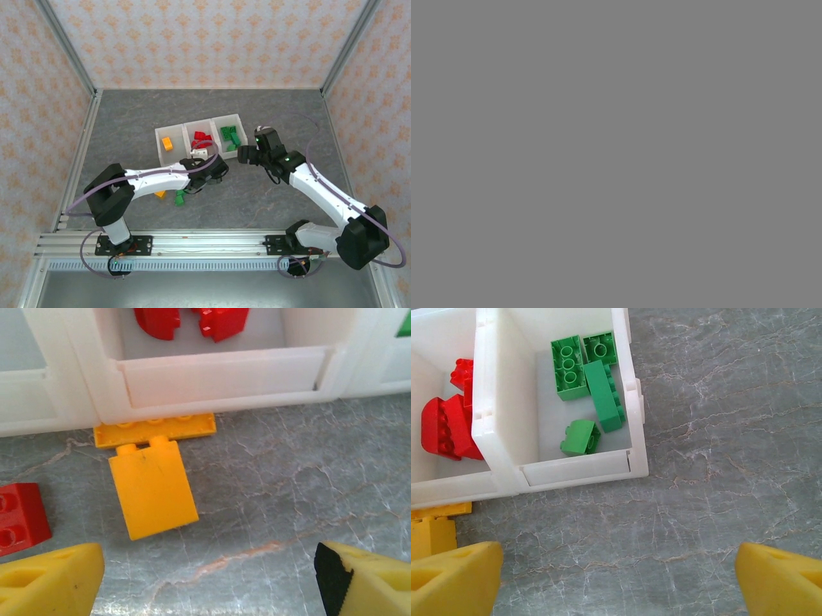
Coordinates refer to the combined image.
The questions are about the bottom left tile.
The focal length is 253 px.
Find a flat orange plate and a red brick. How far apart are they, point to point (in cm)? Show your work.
Flat orange plate: pixel (154, 429), depth ≈ 13.5 cm
Red brick: pixel (19, 518), depth ≈ 11.8 cm
Offset across the image ≈ 7.5 cm
Depth offset = 13.5 - 11.8 = 1.7 cm
Straight-line distance = sqrt(offset across the image^2 + depth offset^2) = sqrt(7.5^2 + 1.7^2) = 7.7 cm
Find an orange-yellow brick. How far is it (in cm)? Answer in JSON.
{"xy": [153, 491], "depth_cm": 11.4}
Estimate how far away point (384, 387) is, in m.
0.129
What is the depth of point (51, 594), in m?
0.069
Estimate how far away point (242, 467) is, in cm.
15.1
